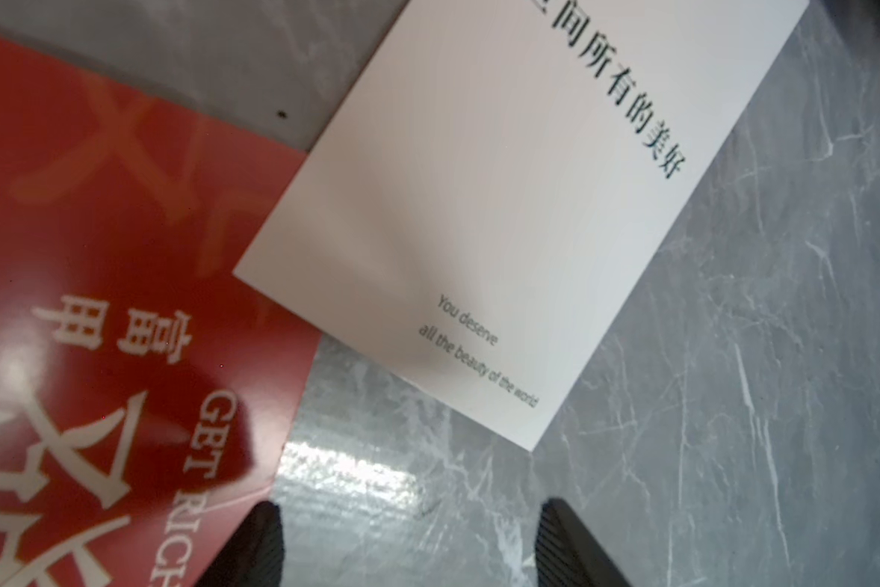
For the red card at (8, 379) to end up at the white card at (466, 226), does it shift right or left? -> right
Suppose the gripper extends 8 centimeters forward. Do the fingertips end up beyond the point level with the white card at (466, 226)? -> Yes.
Gripper should close in on the white card at (466, 226). Down or up in the image? -> up
